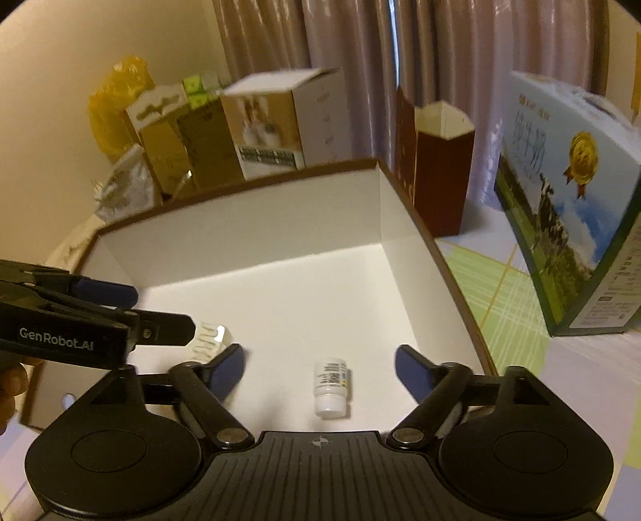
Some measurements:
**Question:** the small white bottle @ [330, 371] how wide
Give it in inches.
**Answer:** Roughly 1.1 inches.

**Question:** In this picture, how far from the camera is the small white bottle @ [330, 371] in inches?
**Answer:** Roughly 9.3 inches.

